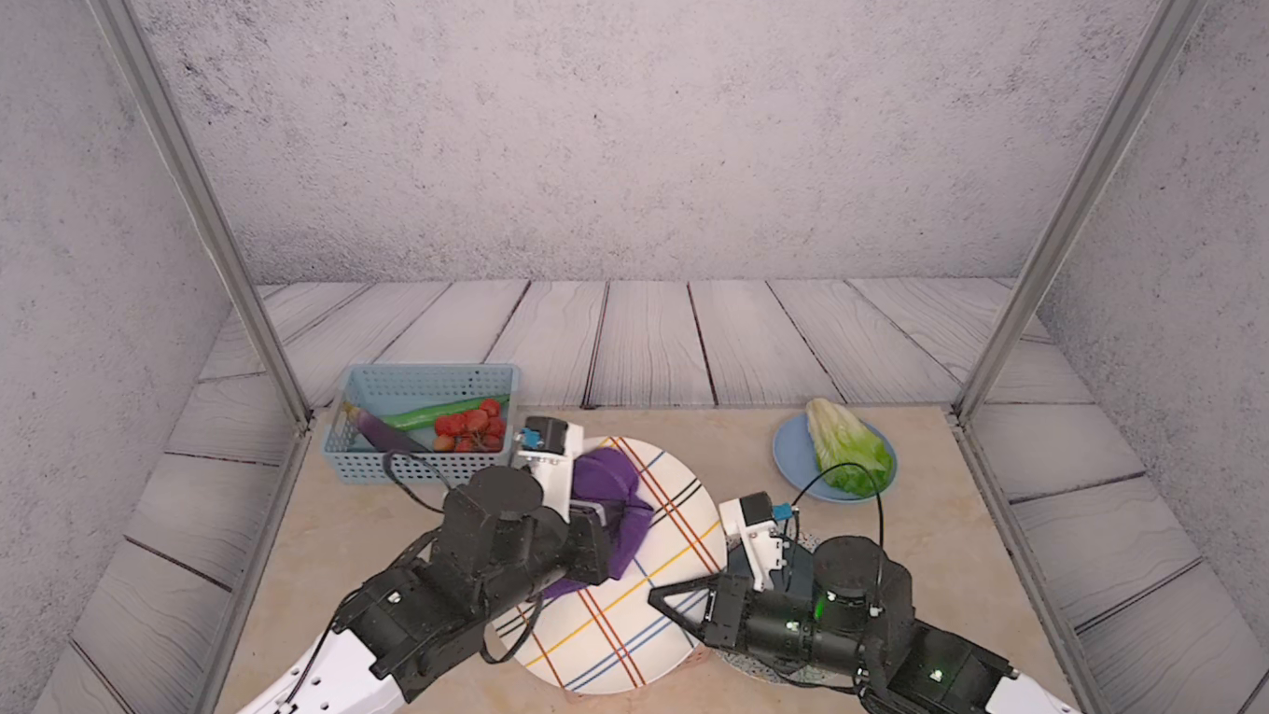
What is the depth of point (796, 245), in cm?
103.9
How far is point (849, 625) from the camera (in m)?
0.538
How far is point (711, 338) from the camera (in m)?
1.162
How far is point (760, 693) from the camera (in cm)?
90.6
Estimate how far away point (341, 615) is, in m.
0.488
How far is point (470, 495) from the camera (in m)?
0.500
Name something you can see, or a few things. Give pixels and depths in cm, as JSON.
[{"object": "purple eggplant", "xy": [384, 438], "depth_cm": 117.2}]
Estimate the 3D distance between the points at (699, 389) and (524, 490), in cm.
76.8
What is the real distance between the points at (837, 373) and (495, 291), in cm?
59.9
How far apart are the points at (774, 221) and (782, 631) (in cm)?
64.9
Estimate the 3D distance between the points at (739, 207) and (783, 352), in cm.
28.3
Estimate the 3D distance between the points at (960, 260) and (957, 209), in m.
0.090
